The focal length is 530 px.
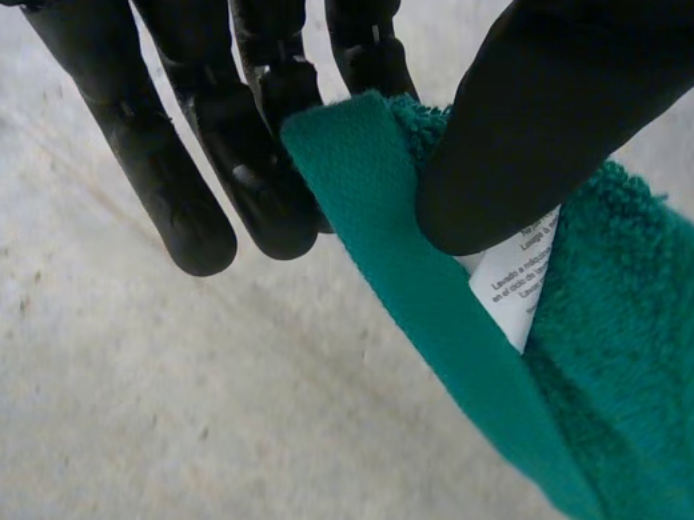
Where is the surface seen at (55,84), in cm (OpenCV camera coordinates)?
(-46.0, -27.7, 81.5)

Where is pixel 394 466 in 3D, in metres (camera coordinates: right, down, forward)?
(0.053, 0.232, 0.587)

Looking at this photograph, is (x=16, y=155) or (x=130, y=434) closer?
(x=130, y=434)

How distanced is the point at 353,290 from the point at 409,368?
124 millimetres

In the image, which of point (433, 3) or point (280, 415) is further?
point (433, 3)

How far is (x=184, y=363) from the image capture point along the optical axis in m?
0.625

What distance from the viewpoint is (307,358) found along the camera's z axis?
0.638m

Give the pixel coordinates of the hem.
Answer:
[367,202]

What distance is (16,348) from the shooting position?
0.620m

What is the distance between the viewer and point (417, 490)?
0.577 metres

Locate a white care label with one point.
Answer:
(521,275)

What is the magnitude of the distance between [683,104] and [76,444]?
40.52 inches

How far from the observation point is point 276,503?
56.2 cm

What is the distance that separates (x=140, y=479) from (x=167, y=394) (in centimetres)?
9.4

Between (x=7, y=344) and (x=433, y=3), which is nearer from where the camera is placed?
(x=7, y=344)

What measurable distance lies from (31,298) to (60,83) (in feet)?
1.222

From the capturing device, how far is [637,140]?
834 millimetres

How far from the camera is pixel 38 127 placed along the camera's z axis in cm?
77.5

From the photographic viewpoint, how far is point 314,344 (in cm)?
64.6
